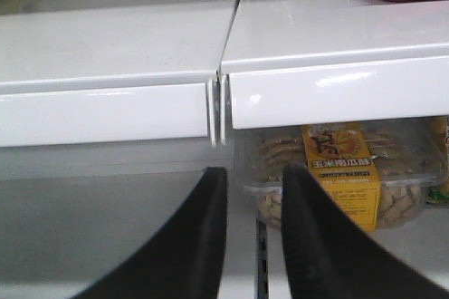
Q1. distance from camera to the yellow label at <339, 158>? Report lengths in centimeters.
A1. roughly 52.2 centimeters

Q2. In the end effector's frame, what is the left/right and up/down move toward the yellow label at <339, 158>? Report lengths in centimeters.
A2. right: 10.4 centimeters, then down: 19.3 centimeters

